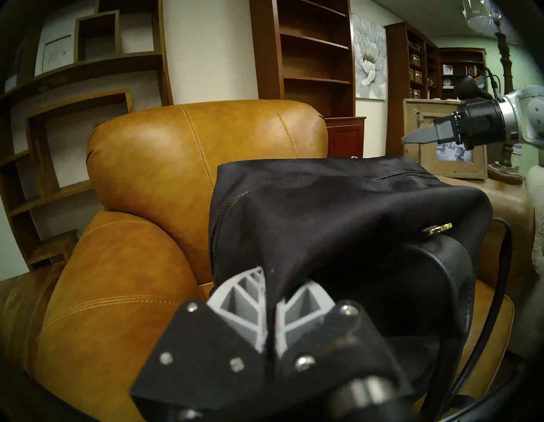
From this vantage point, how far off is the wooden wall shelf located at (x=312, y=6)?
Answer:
1420 millimetres.
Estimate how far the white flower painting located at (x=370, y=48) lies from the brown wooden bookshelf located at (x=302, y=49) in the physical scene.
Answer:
1234 millimetres.
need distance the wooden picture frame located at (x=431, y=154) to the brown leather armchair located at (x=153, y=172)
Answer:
951 millimetres.
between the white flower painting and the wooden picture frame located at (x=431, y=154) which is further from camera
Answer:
The white flower painting.
